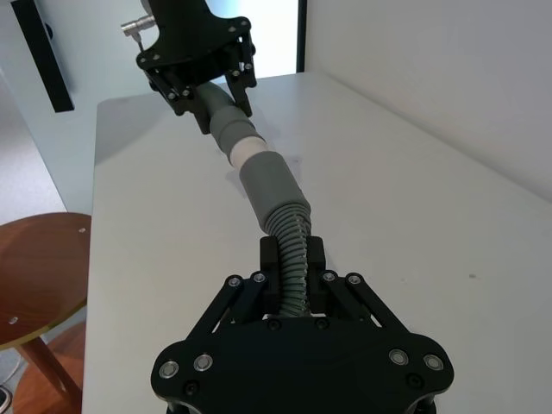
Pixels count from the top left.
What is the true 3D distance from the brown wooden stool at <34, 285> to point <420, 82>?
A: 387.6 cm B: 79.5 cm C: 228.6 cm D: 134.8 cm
B: 79.5 cm
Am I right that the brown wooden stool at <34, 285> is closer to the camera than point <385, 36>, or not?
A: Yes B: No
B: No
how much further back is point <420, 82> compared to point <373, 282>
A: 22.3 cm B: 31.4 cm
A: 22.3 cm
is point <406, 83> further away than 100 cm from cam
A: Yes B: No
B: No
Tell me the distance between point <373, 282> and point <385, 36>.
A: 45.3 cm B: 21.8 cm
A: 45.3 cm
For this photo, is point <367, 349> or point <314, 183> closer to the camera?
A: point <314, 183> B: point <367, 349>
B: point <367, 349>
